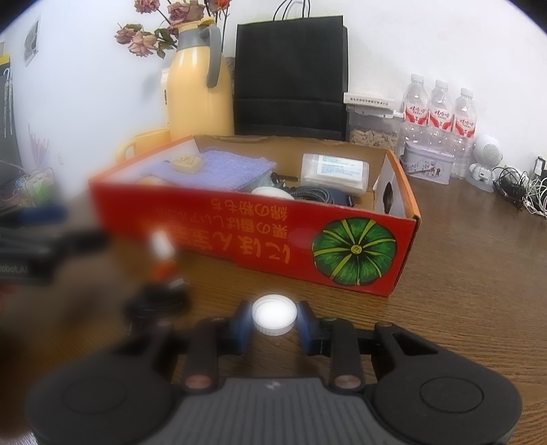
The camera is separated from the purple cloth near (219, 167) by 277 millimetres.
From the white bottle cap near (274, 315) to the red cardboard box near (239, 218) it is 84 millimetres.
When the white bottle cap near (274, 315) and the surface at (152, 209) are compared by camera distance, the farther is the surface at (152, 209).
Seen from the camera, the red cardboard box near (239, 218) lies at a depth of 186 millimetres.
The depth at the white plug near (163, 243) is 212 millimetres.
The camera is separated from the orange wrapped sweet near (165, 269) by 199 millimetres.
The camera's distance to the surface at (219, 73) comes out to 377 millimetres.
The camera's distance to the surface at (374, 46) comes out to 430 millimetres.
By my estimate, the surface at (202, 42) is 360 millimetres from the camera.
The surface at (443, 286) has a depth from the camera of 194 millimetres.
